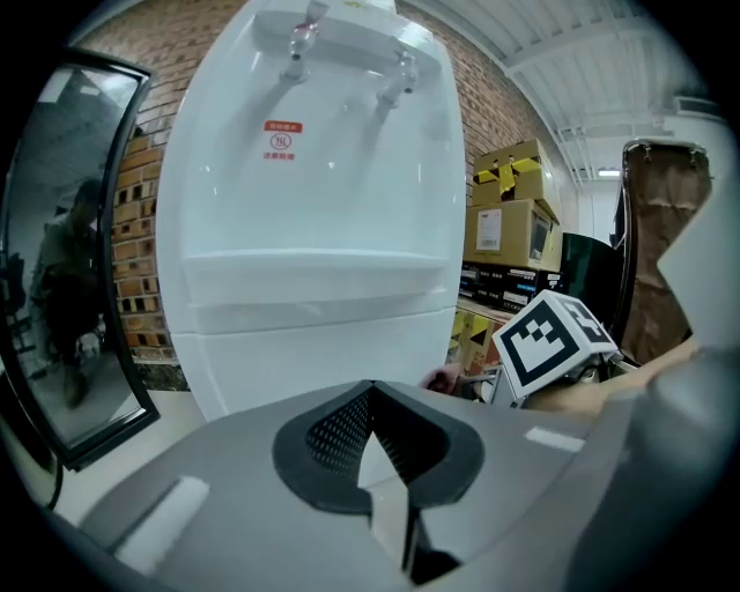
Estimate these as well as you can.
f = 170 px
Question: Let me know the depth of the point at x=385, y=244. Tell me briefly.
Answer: Around 6.9 inches.

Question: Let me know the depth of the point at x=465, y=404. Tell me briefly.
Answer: Around 2.7 inches.

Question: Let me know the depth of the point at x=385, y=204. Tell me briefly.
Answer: Around 6.6 inches.

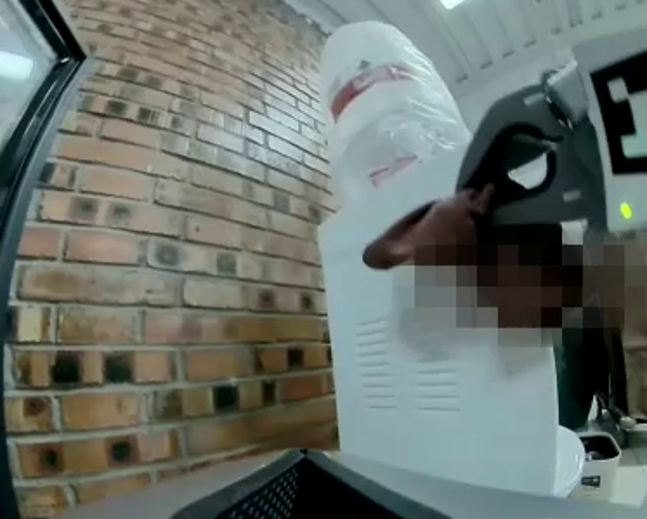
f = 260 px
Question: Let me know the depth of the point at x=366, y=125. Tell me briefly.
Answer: Around 16.9 inches.

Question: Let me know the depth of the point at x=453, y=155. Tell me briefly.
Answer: Around 11.5 inches.

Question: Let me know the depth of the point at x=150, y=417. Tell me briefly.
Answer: Around 10.9 inches.

